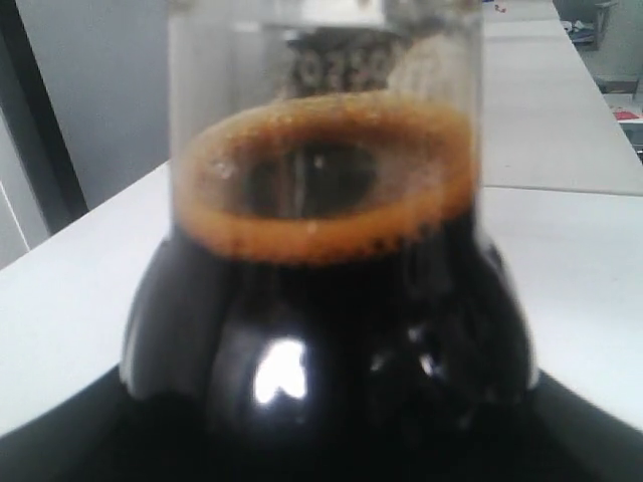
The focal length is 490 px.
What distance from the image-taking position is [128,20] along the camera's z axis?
3.880ft

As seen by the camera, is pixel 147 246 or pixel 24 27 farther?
pixel 24 27

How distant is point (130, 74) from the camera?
3.979 ft

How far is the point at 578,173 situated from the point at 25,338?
25.04 inches

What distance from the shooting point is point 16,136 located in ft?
3.32

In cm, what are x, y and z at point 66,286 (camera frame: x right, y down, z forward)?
(-26.1, 7.0, 51.5)

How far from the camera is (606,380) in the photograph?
342mm

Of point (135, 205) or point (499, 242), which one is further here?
point (135, 205)

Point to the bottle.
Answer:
[332, 301]

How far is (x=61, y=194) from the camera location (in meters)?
1.12

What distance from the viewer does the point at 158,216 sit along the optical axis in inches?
25.20

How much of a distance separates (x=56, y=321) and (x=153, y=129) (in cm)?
93.1

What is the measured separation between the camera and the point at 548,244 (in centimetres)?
49.7

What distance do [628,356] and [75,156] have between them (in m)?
1.09

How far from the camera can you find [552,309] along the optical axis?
41.2 centimetres

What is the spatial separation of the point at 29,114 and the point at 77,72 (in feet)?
0.44

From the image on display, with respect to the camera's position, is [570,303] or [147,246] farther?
[147,246]

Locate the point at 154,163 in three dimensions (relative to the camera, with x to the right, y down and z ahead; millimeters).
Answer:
(-447, -150, 1340)
